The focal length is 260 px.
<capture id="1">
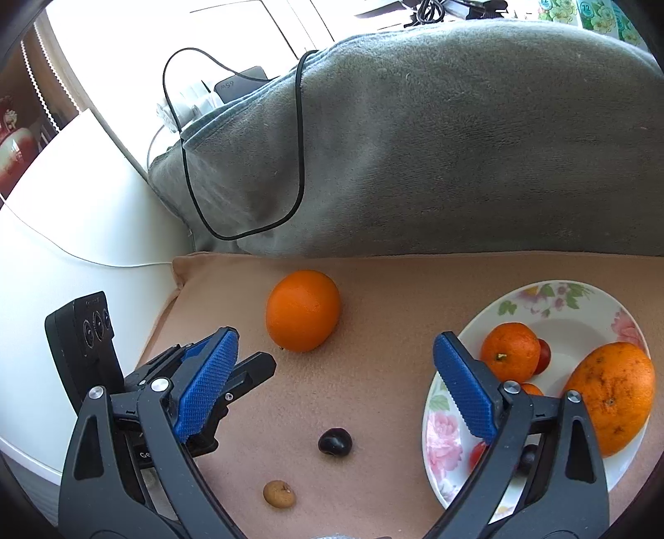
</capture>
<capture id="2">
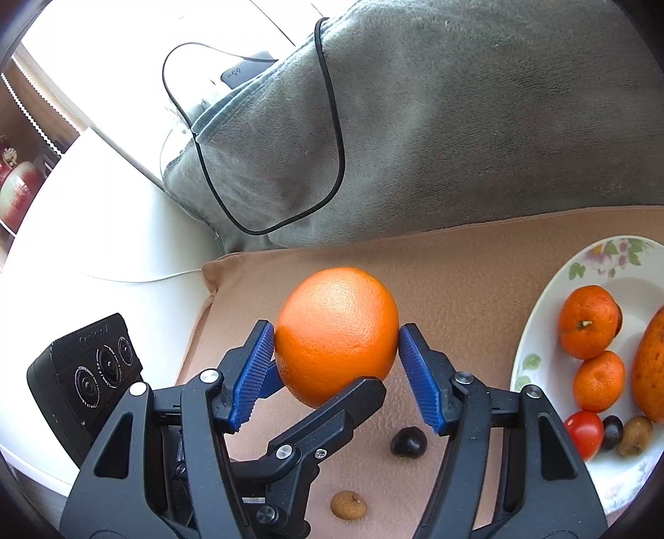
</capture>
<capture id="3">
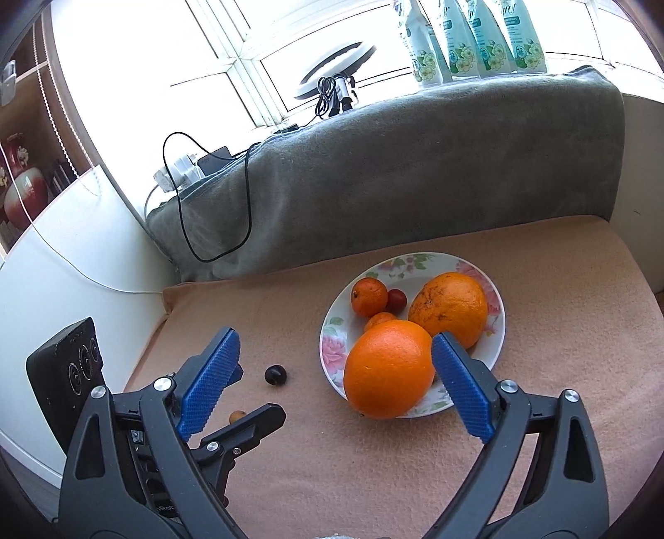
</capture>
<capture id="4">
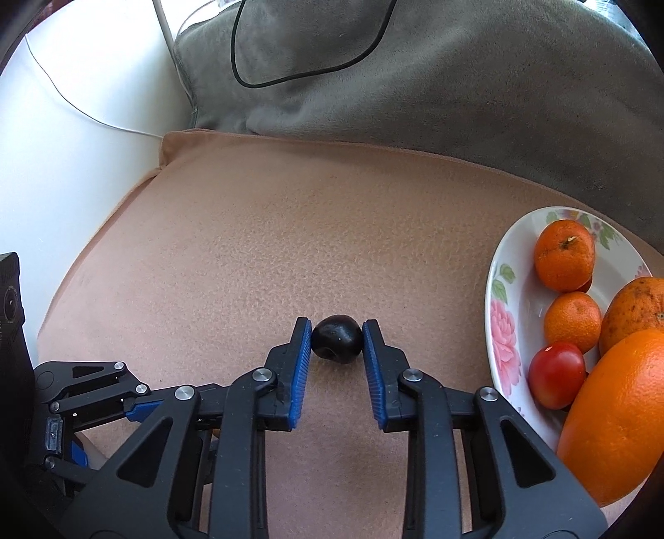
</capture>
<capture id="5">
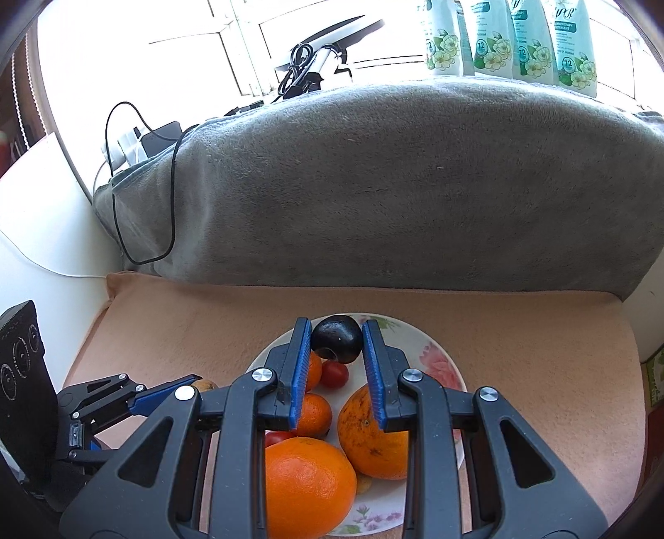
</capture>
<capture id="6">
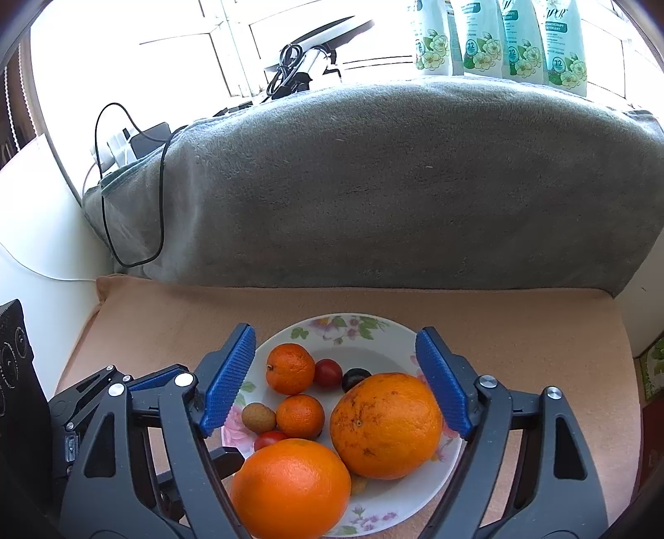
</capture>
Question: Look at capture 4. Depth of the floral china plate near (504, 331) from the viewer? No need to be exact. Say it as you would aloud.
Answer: ten centimetres

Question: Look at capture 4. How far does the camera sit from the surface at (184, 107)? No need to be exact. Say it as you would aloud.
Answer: thirty-one centimetres

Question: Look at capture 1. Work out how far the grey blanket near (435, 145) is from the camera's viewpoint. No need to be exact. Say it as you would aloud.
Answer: thirteen centimetres

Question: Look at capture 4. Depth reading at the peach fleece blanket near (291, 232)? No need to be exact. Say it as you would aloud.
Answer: nineteen centimetres

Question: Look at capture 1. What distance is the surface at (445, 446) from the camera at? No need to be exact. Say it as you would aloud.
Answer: eleven centimetres

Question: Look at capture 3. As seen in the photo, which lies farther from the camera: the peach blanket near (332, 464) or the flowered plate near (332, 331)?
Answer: the flowered plate

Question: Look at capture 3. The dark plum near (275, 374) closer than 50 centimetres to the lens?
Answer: yes

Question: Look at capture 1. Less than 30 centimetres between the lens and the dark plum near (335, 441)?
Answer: yes

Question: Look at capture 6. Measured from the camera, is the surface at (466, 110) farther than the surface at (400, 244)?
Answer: no

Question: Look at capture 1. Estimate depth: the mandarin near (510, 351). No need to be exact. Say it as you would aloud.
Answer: eleven centimetres

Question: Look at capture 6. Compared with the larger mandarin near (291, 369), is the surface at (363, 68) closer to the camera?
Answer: no

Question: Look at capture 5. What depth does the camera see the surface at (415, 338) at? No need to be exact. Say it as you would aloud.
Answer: eighteen centimetres

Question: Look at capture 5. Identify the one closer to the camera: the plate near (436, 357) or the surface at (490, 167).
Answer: the surface at (490, 167)

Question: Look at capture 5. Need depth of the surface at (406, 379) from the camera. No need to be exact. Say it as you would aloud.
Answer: eight centimetres

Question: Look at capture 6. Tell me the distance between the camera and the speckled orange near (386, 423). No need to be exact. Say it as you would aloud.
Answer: eleven centimetres

